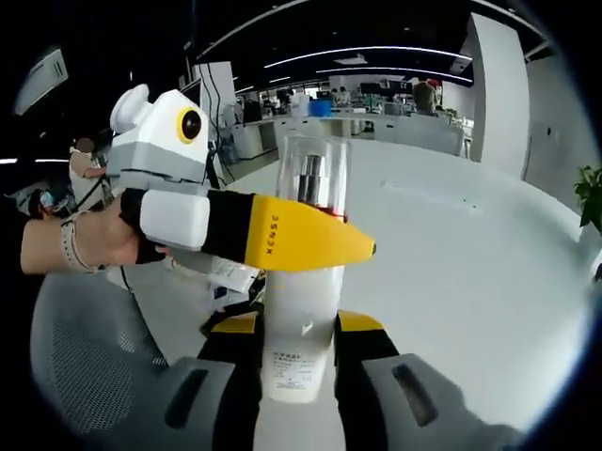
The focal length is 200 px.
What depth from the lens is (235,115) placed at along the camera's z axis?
3275 millimetres

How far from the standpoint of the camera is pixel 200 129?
12.3 centimetres

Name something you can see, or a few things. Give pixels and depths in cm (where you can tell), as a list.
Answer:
- white pump bottle (301,319): 8.5 cm
- white table (470,282)

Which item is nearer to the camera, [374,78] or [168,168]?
[168,168]

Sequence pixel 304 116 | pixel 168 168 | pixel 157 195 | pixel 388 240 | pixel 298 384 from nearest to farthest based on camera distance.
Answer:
pixel 157 195 < pixel 298 384 < pixel 168 168 < pixel 388 240 < pixel 304 116

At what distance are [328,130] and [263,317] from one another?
296.0 centimetres

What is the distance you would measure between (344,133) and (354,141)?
7.891ft

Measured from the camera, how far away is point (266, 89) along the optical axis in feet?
14.85

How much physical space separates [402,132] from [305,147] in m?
1.19

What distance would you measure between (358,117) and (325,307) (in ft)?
8.51

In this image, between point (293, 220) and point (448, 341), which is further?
point (448, 341)

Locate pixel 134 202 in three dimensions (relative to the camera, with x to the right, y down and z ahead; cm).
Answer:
(-8.1, -1.1, 7.2)

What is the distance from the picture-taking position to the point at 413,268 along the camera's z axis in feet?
0.84

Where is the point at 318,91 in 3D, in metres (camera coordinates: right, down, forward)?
(0.537, -3.748, 4.649)

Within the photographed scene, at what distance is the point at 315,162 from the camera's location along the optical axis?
85 millimetres

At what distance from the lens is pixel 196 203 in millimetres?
63

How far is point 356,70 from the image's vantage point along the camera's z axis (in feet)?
13.70

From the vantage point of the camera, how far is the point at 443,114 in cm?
265.3
